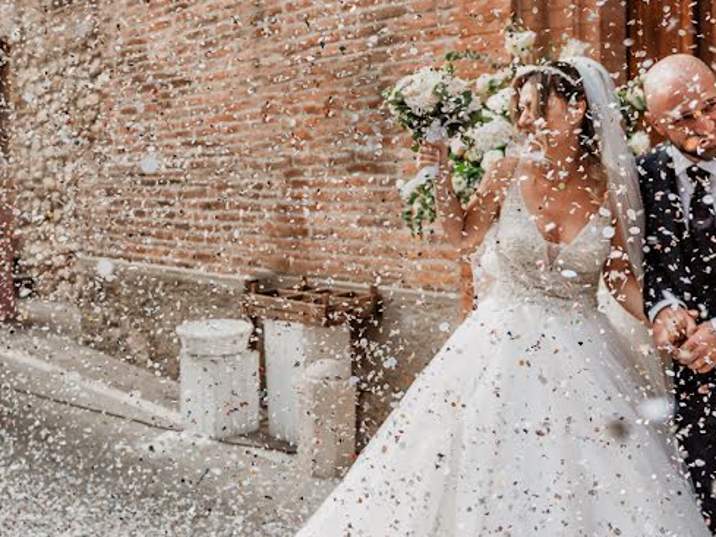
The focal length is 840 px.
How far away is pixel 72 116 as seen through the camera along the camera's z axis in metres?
8.98

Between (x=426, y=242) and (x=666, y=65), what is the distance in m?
2.23

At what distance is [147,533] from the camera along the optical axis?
3.83m

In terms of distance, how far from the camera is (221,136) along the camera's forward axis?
609 cm

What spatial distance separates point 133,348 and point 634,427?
202 inches

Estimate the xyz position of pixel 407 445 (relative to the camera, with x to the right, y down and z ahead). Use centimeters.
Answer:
(16, 57, 280)

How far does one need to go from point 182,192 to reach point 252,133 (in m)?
0.96

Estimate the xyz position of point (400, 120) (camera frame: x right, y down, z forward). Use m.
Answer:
(0.17, -0.62, 3.48)

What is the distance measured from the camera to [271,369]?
5443mm

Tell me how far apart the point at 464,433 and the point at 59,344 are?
6003mm

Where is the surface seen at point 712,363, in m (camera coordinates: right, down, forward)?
(1.03, 0.27, 2.54)

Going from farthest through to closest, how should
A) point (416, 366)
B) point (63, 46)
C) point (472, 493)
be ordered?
point (63, 46)
point (416, 366)
point (472, 493)

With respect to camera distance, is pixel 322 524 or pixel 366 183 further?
pixel 366 183

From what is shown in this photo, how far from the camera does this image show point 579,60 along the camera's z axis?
112 inches

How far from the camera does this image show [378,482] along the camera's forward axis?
111 inches

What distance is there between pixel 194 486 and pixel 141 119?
11.4ft

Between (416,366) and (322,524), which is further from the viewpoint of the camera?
(416,366)

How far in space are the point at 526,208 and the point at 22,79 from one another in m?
8.48

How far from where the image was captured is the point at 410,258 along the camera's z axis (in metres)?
4.88

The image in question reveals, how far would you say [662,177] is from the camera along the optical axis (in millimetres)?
2704

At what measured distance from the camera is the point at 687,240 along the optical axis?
270cm

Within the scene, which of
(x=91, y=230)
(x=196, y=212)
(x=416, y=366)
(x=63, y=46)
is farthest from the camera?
(x=63, y=46)

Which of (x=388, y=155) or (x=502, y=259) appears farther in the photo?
(x=388, y=155)
